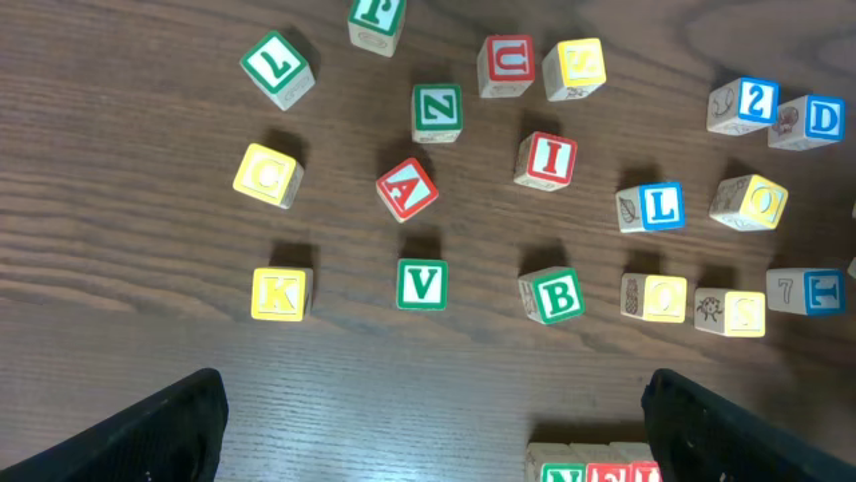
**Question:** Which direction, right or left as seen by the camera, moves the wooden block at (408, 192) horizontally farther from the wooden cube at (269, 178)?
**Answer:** right

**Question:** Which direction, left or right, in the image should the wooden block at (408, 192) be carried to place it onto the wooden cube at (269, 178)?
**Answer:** left

